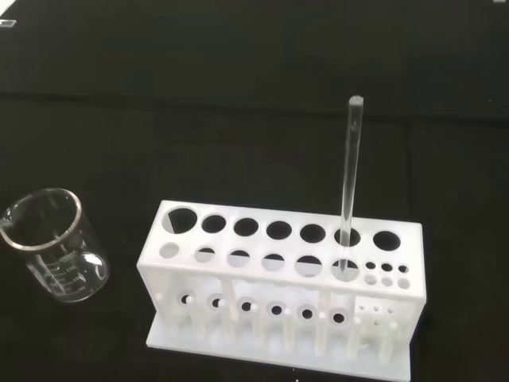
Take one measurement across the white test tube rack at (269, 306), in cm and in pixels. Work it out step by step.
True size ~ 22.6 cm
Edges: (142, 278), (424, 303)
Apparent size = sqrt((424 - 142)**2 + (303 - 278)**2) = 283 px
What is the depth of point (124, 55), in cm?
76.1
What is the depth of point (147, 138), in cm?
63.0
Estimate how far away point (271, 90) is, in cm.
68.1
